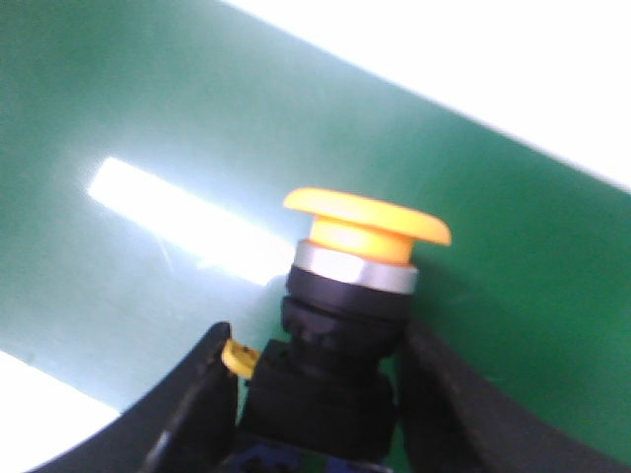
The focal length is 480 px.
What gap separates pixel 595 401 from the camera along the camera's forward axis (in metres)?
0.172

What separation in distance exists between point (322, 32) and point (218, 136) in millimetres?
59

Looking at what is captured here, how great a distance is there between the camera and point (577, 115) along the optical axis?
0.191 metres

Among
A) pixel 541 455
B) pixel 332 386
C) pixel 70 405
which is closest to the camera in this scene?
pixel 541 455

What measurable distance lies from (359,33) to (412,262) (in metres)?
0.093

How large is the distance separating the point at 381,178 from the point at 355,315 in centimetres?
9.1

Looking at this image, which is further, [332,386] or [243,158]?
[243,158]

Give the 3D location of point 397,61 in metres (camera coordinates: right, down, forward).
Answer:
(0.034, -0.064, 0.192)

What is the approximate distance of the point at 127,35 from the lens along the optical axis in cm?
18.8

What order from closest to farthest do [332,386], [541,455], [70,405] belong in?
[541,455]
[332,386]
[70,405]

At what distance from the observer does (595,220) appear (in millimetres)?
178

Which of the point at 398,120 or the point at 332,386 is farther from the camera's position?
the point at 398,120

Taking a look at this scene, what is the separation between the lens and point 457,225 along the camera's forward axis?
17.9cm

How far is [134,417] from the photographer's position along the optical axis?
0.079 metres

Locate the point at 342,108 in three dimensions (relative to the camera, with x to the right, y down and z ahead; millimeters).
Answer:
(12, -44, 184)

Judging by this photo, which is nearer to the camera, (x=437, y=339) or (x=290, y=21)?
(x=437, y=339)

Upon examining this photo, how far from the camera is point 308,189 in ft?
0.370

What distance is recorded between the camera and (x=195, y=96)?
186 mm

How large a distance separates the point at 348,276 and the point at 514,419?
0.128 feet

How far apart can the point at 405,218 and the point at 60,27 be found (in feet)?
0.535

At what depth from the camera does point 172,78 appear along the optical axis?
18.6 cm

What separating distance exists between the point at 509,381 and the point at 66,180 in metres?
0.177

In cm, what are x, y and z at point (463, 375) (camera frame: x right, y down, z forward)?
(2.7, 2.7, 8.8)
